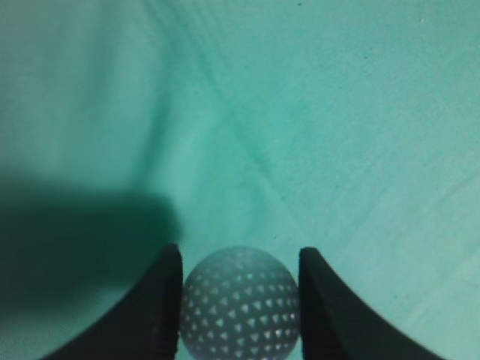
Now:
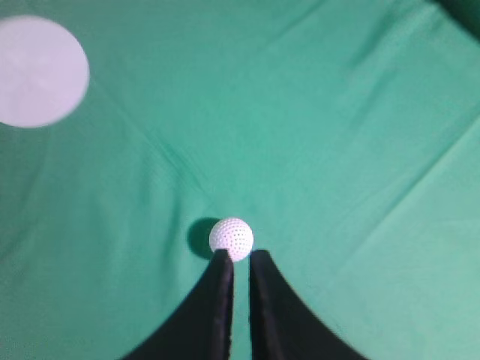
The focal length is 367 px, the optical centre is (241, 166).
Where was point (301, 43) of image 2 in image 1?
out of view
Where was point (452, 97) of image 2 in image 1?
out of view
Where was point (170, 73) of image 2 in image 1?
out of view
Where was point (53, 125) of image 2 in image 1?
out of view
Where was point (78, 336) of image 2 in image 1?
out of view
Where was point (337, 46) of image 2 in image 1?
out of view
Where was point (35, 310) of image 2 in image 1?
out of view
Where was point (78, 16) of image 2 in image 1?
out of view
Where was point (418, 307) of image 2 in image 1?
out of view
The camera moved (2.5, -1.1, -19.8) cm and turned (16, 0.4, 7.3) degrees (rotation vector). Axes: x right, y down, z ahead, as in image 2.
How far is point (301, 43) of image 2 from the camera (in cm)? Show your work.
Match in image 1: out of view, so can't triangulate
Depth by eye ≈ 47.6 cm
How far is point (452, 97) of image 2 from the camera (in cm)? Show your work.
Match in image 1: out of view, so can't triangulate
Depth by eye ≈ 45.4 cm
